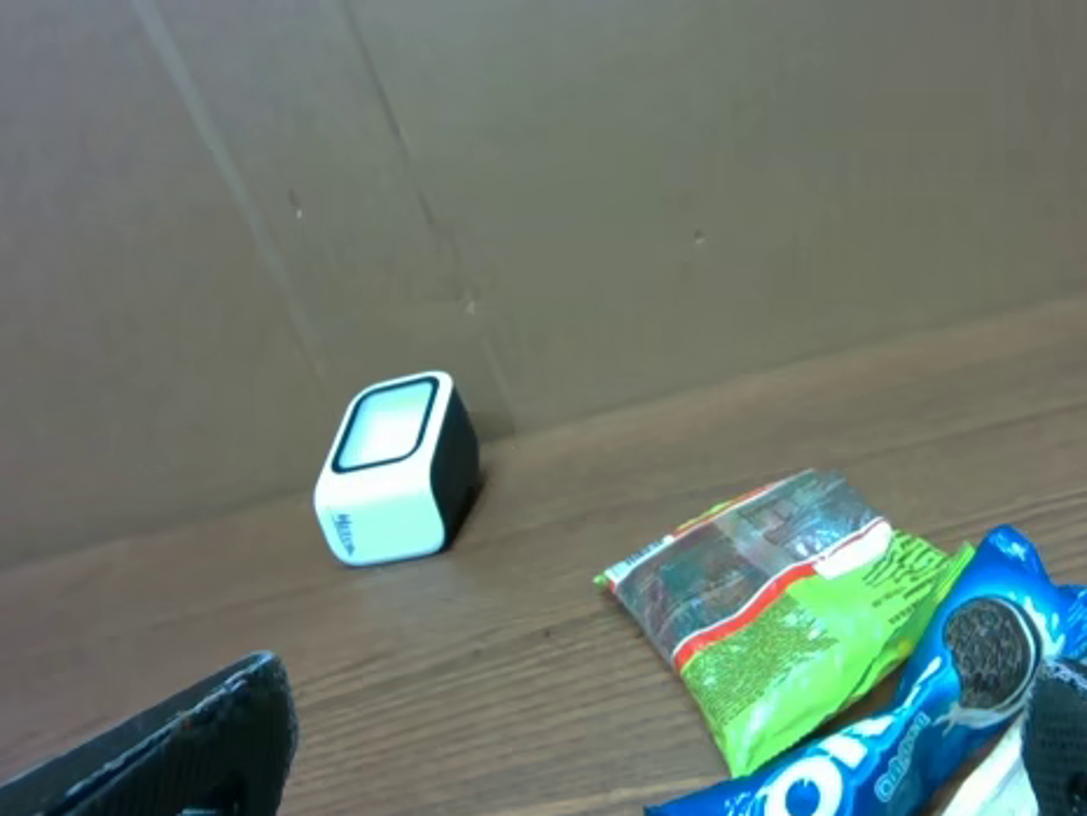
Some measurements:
distance from the packet at x=784, y=595 to the boxy white plastic scanner at x=398, y=478? A rough figure will do. Answer in a sentence.
The direct distance between the packet at x=784, y=595 and the boxy white plastic scanner at x=398, y=478 works out to 279 mm.

What depth does the camera see the boxy white plastic scanner at? A rough figure will do. Answer in a sentence.
As far as I can tell, the boxy white plastic scanner is 497 mm from the camera.

What does the packet at x=784, y=595 measure across? A rough figure will do. Answer in a sentence.
The physical width of the packet at x=784, y=595 comes out to 120 mm.

Tell me the distance between the camera and the packet at x=784, y=595. A rough figure will do. Answer in a sentence.
The depth at the packet at x=784, y=595 is 339 mm.

